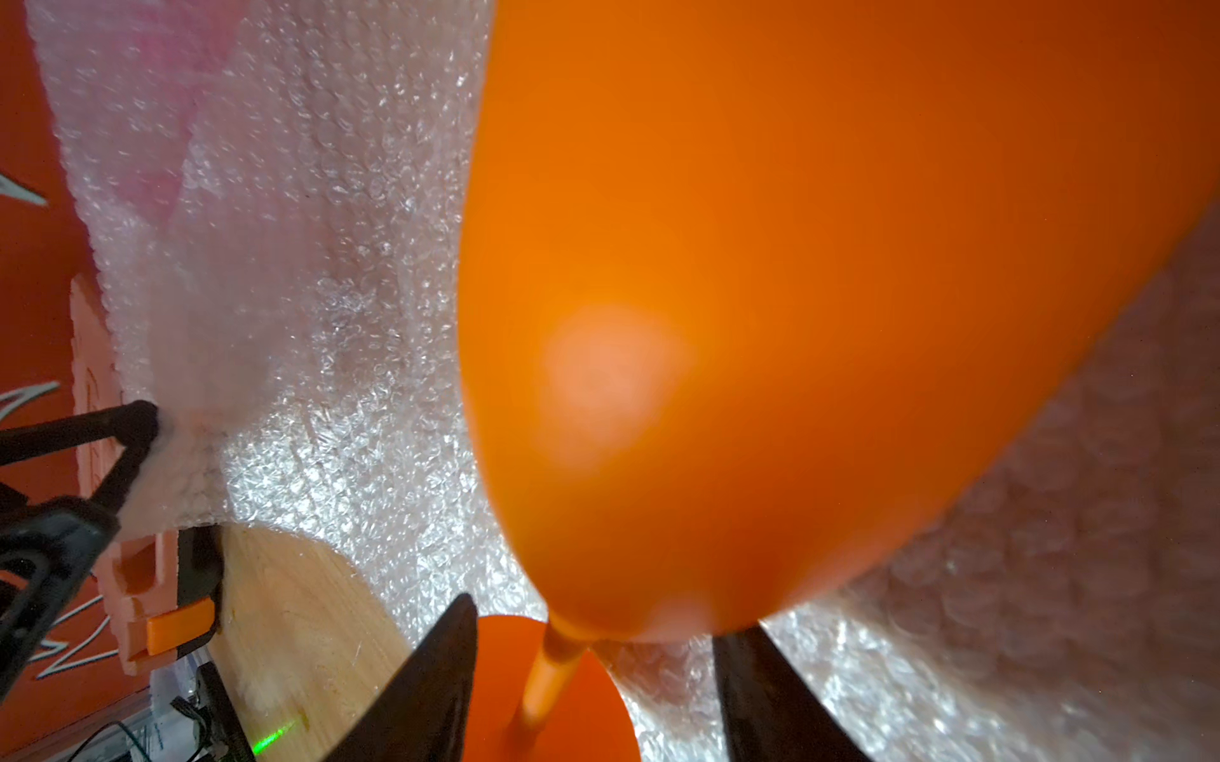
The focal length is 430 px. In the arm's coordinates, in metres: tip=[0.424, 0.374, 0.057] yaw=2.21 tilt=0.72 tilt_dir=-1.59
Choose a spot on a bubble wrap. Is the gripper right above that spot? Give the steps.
Bubble wrap: pixel (264, 128)
Spot straight below the gripper: (602, 619)
Error right in the picture ≈ -0.196 m
Error up in the picture ≈ 0.153 m
Picture right, in the arm's axes = (cos(yaw), sin(yaw)) = (cos(2.21), sin(2.21)) = (-0.597, 0.803)
Picture up, in the arm's axes = (-sin(yaw), cos(yaw)) = (-0.803, -0.597)
Move = error right × picture right + error up × picture up = -0.196 × (-0.597, 0.803) + 0.153 × (-0.803, -0.597) = (-0.006, -0.249) m
Goal = tip + move = (0.424, 0.374) + (-0.006, -0.249) = (0.418, 0.125) m
Length of the move = √((-0.006)² + (-0.249)²) = 0.249 m
Lined up (within 0.02 m)? 0.249 ≥ 0.02, so no
